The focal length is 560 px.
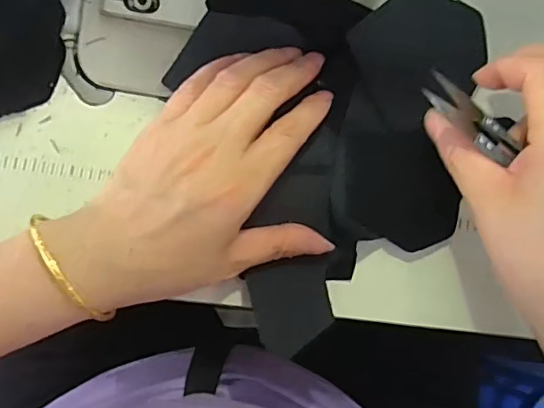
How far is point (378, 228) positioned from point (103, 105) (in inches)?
6.81

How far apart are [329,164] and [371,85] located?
0.050 m

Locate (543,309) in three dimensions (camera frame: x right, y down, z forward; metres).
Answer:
(0.125, 0.049, 0.249)

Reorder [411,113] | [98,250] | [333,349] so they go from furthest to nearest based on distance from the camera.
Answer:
[333,349]
[411,113]
[98,250]

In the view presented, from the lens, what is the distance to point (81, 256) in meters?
0.263

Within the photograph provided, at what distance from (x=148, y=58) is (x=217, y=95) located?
0.065m

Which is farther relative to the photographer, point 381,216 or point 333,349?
point 333,349

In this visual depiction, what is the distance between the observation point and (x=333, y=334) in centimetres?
44.0

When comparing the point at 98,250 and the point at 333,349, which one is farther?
the point at 333,349

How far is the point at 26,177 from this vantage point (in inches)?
12.38

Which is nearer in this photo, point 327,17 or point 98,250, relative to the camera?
point 98,250

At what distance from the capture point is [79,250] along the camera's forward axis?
0.265 metres

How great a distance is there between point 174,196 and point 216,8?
0.111 meters

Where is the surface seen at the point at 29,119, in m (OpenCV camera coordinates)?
(-0.134, -0.047, 0.320)

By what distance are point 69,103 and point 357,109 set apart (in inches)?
6.41

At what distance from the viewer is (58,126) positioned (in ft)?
1.054

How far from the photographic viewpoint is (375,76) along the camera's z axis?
0.310 meters

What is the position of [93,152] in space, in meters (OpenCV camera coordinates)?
(-0.100, -0.029, 0.322)

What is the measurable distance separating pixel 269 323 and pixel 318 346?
151mm

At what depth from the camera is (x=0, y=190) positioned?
1.019 ft

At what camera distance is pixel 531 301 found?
25.2 cm

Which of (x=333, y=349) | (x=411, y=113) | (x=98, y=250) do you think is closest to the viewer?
(x=98, y=250)

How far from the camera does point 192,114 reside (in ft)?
0.936
